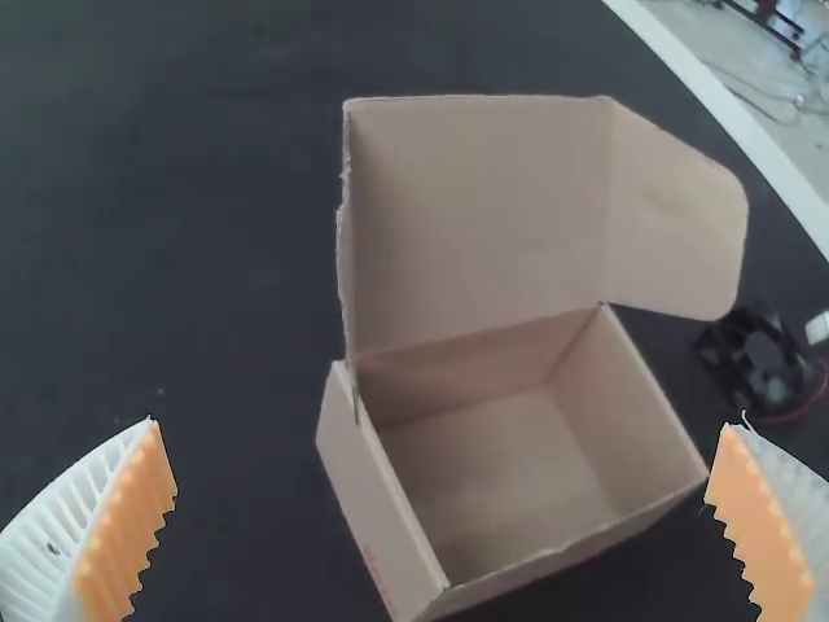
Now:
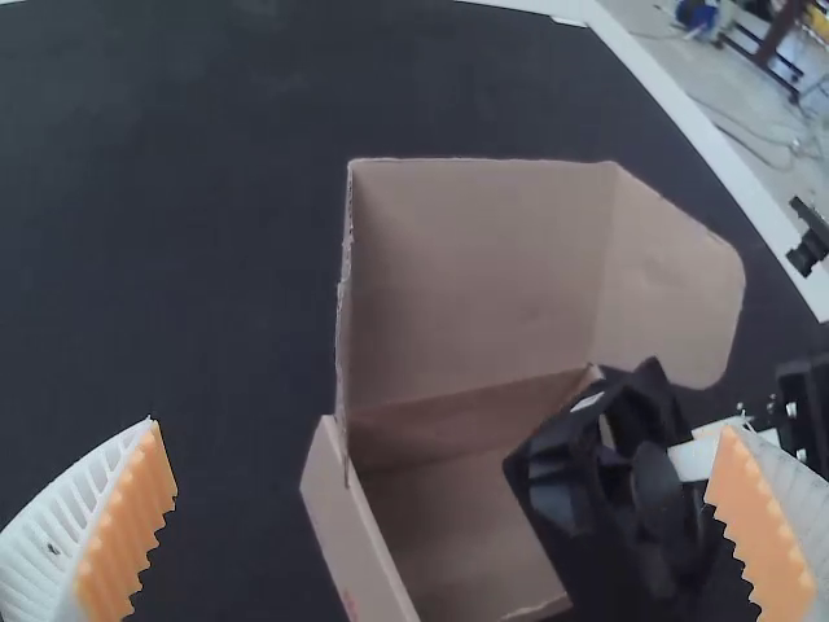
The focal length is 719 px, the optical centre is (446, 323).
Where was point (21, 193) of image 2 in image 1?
[26, 176]
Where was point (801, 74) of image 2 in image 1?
[801, 31]
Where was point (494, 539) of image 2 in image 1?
[513, 486]
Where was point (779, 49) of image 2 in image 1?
[778, 7]
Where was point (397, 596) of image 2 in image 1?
[413, 539]
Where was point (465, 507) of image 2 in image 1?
[483, 454]
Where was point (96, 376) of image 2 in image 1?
[107, 345]
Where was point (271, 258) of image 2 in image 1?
[277, 220]
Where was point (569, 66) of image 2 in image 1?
[566, 24]
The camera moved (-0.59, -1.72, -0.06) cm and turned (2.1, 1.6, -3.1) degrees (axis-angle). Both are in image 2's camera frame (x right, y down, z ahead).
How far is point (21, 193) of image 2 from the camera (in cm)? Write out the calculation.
Match in image 1: (26, 176)
Lens distortion: too large to triangulate
Depth ≈ 46.7 cm
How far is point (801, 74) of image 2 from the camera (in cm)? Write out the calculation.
Match in image 1: (801, 31)
Lens distortion: too large to triangulate
Depth ≈ 417.5 cm
